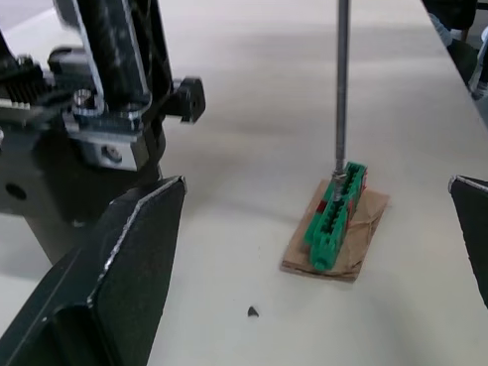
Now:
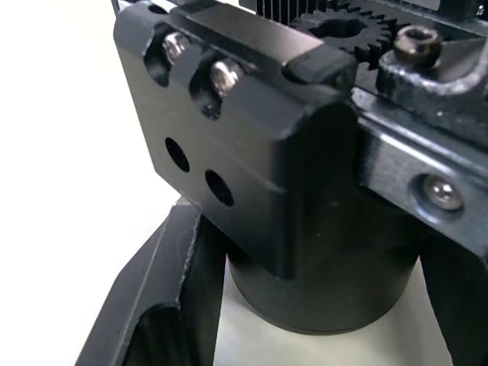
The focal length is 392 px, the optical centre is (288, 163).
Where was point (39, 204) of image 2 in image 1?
out of view
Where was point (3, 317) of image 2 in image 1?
out of view
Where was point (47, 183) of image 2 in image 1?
out of view
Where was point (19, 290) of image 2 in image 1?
out of view
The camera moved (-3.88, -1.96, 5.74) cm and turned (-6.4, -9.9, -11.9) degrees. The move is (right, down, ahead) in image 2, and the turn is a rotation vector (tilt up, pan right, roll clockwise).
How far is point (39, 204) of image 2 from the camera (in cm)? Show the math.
Same point in image 1: out of view, so can't triangulate
Depth: about 11.2 cm
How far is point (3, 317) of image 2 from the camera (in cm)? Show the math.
Same point in image 1: out of view, so can't triangulate
Depth: about 9.0 cm
